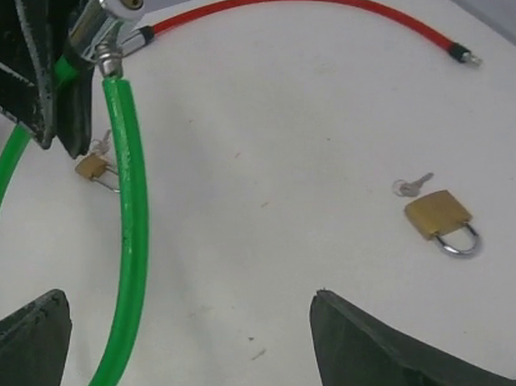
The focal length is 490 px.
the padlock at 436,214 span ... 3 inches
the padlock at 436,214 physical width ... 2 inches
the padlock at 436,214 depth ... 18 inches
